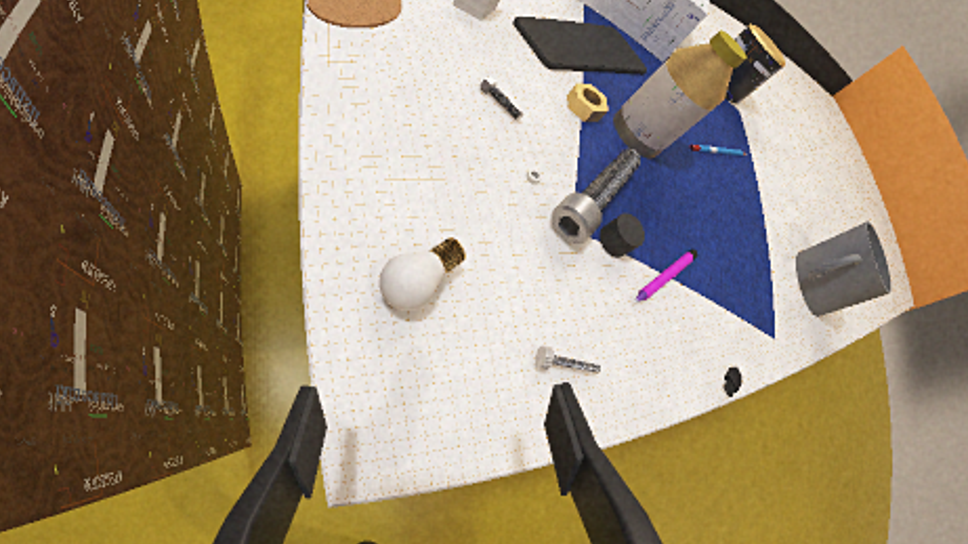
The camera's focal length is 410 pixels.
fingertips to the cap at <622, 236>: 20 cm
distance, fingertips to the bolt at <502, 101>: 25 cm
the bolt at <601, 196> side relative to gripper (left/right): Right
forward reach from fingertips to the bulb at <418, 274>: 9 cm
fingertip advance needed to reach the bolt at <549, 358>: 8 cm
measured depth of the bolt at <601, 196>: 27 cm
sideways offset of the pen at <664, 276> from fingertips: 18 cm right
